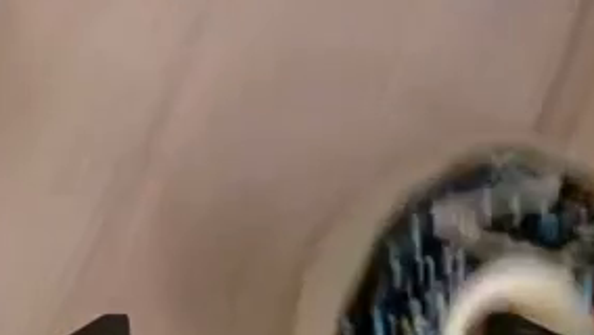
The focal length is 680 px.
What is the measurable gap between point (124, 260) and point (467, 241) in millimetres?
72

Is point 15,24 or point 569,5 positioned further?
point 569,5

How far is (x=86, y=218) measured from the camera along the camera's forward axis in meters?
0.145

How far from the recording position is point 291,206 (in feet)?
0.499

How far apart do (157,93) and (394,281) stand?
6.7 centimetres

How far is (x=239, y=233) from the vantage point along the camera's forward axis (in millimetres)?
150

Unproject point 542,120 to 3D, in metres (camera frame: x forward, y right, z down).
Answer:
(0.166, 0.058, -0.011)

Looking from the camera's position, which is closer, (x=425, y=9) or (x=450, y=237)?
(x=450, y=237)

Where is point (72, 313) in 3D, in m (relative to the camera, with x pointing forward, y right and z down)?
(0.142, -0.049, 0.031)

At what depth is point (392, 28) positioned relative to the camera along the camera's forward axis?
0.163 metres

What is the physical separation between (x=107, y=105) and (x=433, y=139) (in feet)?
0.243

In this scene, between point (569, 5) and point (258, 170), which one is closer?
point (258, 170)

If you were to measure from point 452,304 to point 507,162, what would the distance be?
29 mm

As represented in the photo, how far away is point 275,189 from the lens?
152 mm

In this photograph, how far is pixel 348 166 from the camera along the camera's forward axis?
15.5 centimetres

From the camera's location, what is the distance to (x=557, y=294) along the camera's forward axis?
13.2 cm

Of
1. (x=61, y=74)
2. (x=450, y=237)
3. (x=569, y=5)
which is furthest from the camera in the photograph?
(x=569, y=5)

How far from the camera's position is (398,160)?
0.157 metres

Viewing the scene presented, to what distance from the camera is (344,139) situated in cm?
15.6

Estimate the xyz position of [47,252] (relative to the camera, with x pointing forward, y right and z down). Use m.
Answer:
(0.143, -0.054, 0.018)

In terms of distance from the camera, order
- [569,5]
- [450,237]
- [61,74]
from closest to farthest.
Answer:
1. [450,237]
2. [61,74]
3. [569,5]

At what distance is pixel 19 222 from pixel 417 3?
0.104m
